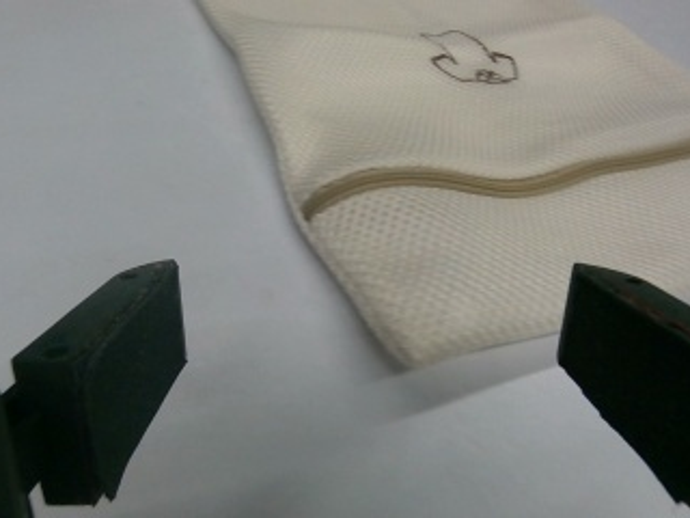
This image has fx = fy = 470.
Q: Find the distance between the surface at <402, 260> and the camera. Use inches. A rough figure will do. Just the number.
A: 7
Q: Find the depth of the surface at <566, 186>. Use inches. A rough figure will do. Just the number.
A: 9
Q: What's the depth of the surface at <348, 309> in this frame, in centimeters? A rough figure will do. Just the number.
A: 18
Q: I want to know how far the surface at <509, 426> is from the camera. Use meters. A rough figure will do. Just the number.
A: 0.16
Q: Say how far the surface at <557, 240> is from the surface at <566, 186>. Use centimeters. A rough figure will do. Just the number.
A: 4
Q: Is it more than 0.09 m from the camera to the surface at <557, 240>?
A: yes
